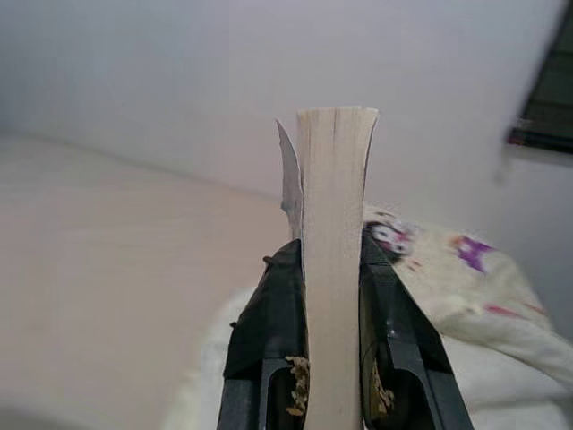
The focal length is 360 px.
Which one is more in the foreground, the spot at [502, 365] or the thin pale paperback book at [334, 270]?
Answer:
Of the spot at [502, 365] and the thin pale paperback book at [334, 270], the one in front from the camera's view is the thin pale paperback book at [334, 270].
the depth at the spot at [319, 385]?
Answer:
Along the camera's viewing axis, the spot at [319, 385] is 7.6 cm out.
what is the distance from camera to the spot at [4, 202] minus the distance to the spot at [515, 374]
Answer:
Along the optical axis, the spot at [4, 202] is offset behind the spot at [515, 374] by 33.3 cm.
Which is more close to camera, the spot at [558, 339] or the spot at [490, 291]?
Answer:
Looking at the spot at [558, 339] and the spot at [490, 291], the camera sits closer to the spot at [558, 339].
So how far away from us is the spot at [545, 396] in this picture?
Answer:
The camera sees the spot at [545, 396] at a depth of 59.6 cm.
